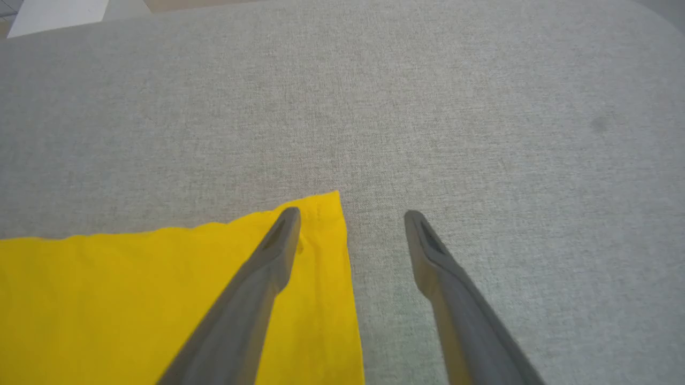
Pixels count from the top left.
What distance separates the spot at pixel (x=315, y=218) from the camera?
The camera is 13.7cm from the spot at pixel (x=315, y=218).
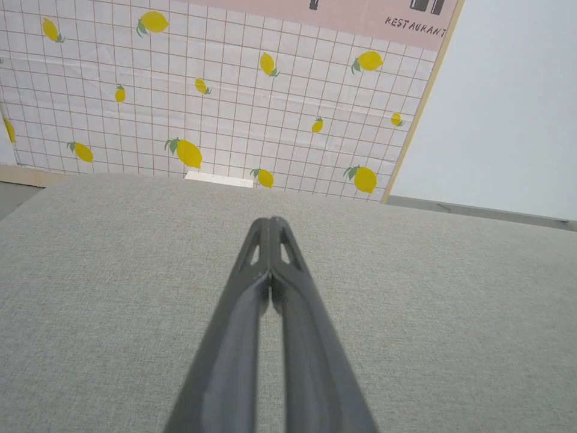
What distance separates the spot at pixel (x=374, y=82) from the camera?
The camera is 85.8cm from the spot at pixel (x=374, y=82).
